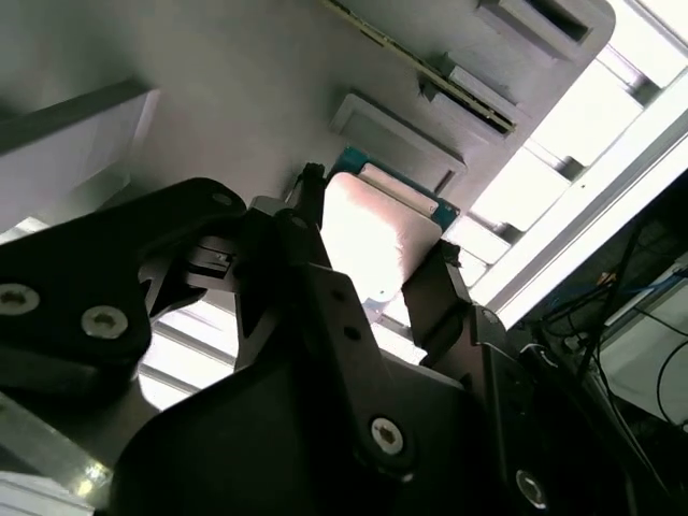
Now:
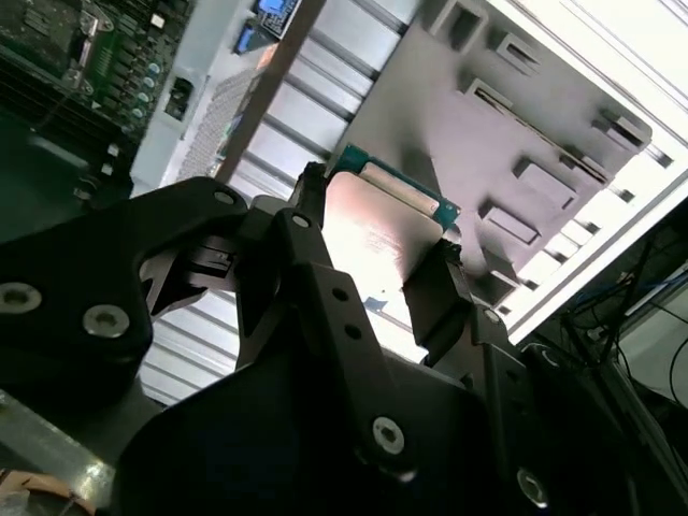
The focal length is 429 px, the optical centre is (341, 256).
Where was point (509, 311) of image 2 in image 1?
hidden
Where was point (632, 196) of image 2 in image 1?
[582, 168]
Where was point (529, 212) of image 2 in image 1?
hidden
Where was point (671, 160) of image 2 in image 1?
[658, 90]
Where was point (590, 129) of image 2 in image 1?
[479, 14]
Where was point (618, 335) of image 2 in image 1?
[599, 345]
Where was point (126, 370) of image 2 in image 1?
on the gripper
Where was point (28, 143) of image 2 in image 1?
out of view
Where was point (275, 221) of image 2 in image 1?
on the gripper
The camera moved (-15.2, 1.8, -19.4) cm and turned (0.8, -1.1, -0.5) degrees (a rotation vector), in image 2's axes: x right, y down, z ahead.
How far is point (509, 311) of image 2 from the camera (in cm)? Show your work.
Match in image 1: hidden, so can't triangulate
Estimated depth ≈ 45.9 cm
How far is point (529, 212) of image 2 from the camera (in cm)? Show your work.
Match in image 1: hidden, so can't triangulate
Estimated depth ≈ 39.1 cm
